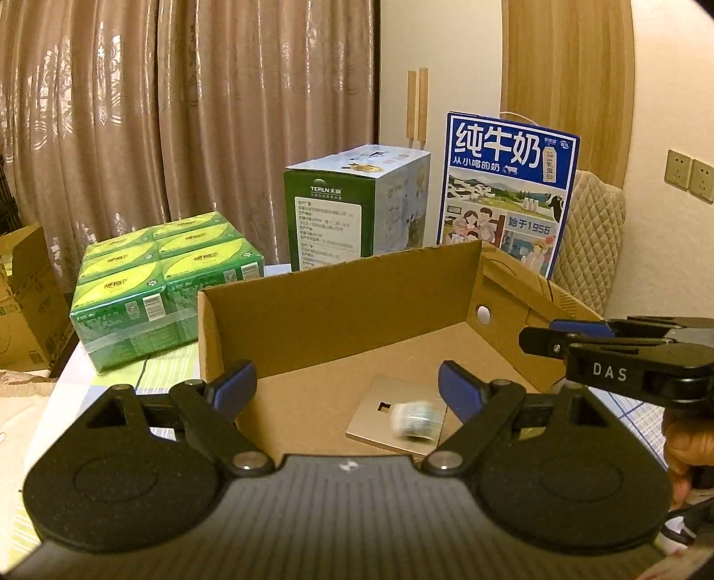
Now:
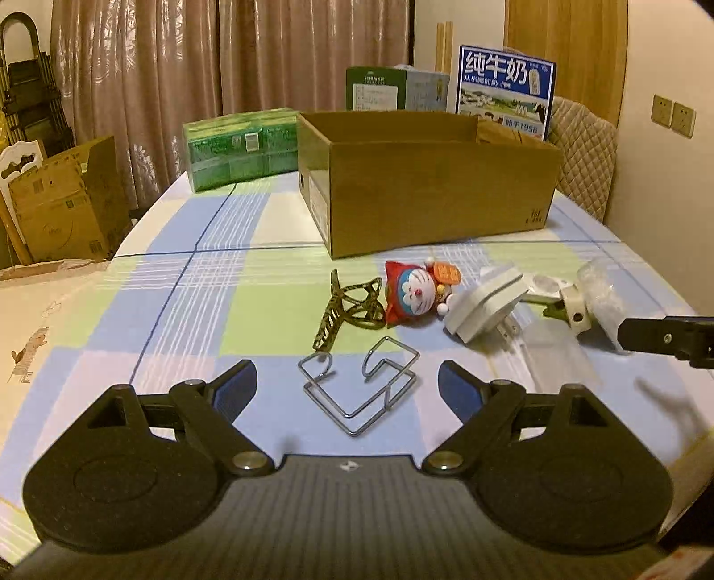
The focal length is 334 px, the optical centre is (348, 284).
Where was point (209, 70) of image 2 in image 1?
[149, 136]
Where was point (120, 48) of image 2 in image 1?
[57, 110]
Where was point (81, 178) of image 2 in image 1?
[7, 283]
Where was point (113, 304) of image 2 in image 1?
out of view
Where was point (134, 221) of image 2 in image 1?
hidden
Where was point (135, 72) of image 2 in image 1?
[73, 138]
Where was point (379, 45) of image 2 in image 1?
[339, 98]
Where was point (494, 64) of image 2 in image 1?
[496, 139]
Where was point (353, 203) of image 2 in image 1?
hidden
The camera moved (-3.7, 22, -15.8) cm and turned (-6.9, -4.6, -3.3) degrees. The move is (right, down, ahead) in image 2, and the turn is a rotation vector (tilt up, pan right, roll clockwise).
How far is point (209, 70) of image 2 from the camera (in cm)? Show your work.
Same point in image 1: (149, 136)
Lens distortion: too large to triangulate
Depth ≈ 120.8 cm
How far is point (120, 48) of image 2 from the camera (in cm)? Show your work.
Same point in image 1: (57, 110)
Lens distortion: too large to triangulate
Depth ≈ 102.0 cm
